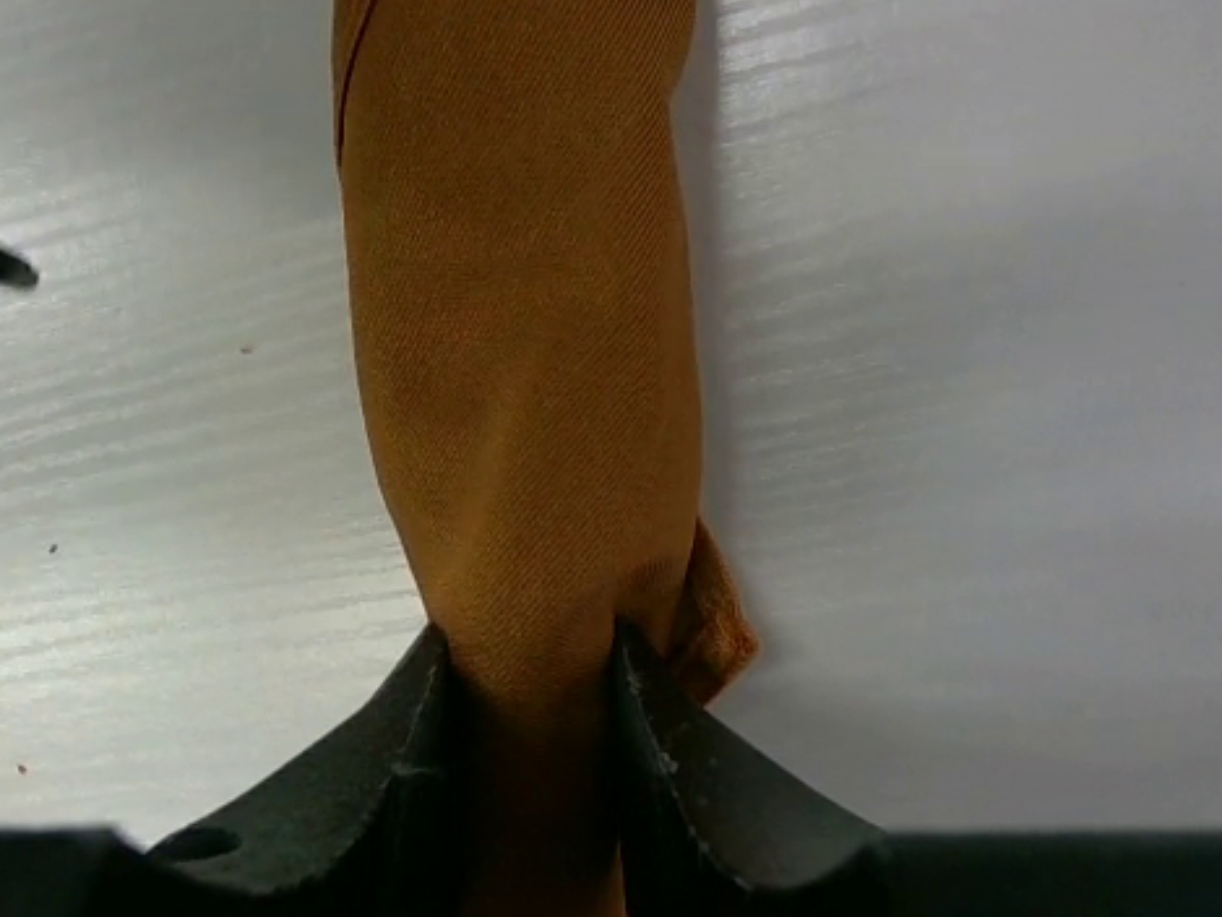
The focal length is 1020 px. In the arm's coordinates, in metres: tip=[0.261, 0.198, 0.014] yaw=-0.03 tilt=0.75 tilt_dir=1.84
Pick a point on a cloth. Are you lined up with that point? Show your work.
Cloth: pixel (509, 16)
Where the gripper would land, going straight down: (534, 655)
Gap right in the image ≈ 0.003 m
Gap up in the image ≈ 0.083 m
Image right, in the arm's axes = (cos(yaw), sin(yaw)) = (cos(-0.03), sin(-0.03)) = (1.000, -0.030)
Image up, in the arm's axes = (-sin(yaw), cos(yaw)) = (0.030, 1.000)
Move = gap right × image right + gap up × image up = 0.003 × (1.000, -0.030) + 0.083 × (0.030, 1.000) = (0.005, 0.083) m
New position = tip + move = (0.261, 0.198) + (0.005, 0.083) = (0.266, 0.281) m
Distance to move = √(0.005² + 0.083²) = 0.083 m
Lined up (within 0.02 m)? 0.083 ≥ 0.02, so no
